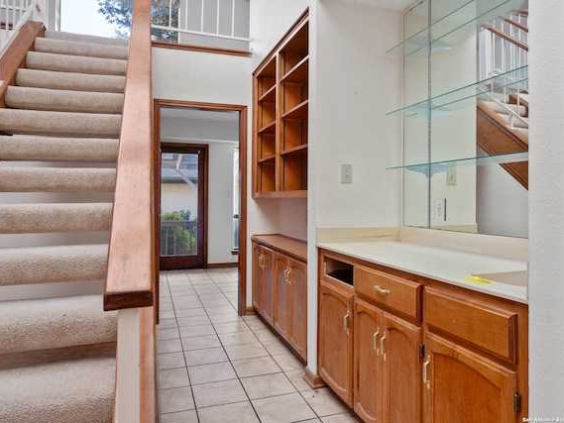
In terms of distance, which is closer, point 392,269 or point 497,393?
point 497,393

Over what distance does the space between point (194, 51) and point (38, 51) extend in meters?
1.36

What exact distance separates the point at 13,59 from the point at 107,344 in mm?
2259

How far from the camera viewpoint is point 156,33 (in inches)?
185

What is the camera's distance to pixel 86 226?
185 cm

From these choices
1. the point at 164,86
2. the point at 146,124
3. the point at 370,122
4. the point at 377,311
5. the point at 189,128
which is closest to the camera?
the point at 146,124

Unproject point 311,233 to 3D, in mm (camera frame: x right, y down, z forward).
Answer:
(192, 140, 2403)

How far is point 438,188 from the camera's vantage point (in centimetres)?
222

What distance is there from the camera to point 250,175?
403cm

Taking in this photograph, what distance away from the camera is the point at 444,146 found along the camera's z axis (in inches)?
86.6

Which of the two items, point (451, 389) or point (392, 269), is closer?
point (451, 389)

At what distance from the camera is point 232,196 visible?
6.79m

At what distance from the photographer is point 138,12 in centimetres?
276

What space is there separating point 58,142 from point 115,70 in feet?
3.73

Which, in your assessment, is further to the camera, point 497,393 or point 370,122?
point 370,122

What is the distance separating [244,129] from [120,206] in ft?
10.3

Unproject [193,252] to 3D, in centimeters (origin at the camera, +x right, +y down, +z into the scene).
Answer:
(-156, 72, 669)

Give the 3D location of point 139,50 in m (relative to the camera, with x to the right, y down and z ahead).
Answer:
(-0.81, -0.91, 2.14)

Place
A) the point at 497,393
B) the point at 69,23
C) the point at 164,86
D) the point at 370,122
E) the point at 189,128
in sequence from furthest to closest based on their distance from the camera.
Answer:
the point at 189,128, the point at 69,23, the point at 164,86, the point at 370,122, the point at 497,393

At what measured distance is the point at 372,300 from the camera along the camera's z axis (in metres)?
1.80

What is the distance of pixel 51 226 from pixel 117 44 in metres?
2.67

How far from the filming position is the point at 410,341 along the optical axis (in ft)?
4.94

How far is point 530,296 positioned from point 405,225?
1.47m
